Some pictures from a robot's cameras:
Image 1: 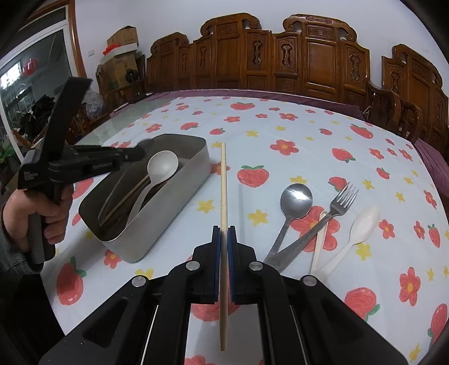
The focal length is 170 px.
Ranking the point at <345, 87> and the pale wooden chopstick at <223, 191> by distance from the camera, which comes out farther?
The point at <345, 87>
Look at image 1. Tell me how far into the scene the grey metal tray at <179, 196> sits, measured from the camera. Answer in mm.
225mm
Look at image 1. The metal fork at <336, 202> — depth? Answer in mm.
209mm
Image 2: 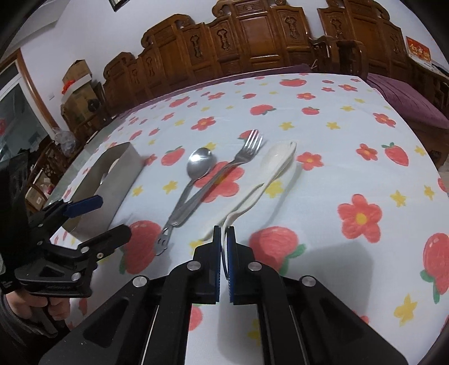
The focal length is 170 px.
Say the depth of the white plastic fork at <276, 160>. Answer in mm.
207mm
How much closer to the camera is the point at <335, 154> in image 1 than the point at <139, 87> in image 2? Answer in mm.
1034mm
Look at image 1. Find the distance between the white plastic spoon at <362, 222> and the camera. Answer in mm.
177mm
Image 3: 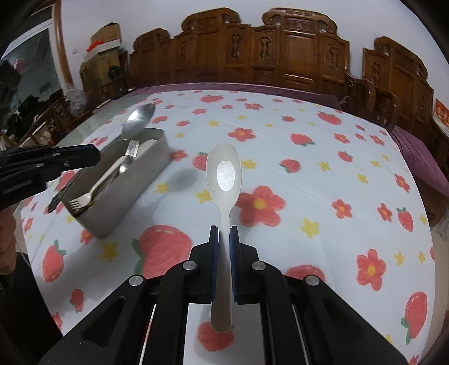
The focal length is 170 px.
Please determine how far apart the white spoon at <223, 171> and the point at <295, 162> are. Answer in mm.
176mm
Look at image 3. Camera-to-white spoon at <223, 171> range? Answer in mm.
159mm
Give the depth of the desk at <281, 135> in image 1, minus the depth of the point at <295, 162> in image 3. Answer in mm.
77mm
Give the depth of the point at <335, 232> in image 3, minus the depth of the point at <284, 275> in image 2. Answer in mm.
54mm
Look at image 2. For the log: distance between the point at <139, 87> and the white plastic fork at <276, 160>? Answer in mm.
1718mm
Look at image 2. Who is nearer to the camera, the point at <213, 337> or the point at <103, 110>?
The point at <213, 337>
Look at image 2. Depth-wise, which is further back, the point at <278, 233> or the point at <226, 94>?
The point at <226, 94>
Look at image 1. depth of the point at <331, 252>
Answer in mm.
163mm
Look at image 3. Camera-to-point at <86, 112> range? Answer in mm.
1284mm
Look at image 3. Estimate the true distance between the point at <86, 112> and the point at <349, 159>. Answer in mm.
2140mm
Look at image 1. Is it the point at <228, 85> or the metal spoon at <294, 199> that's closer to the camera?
The metal spoon at <294, 199>
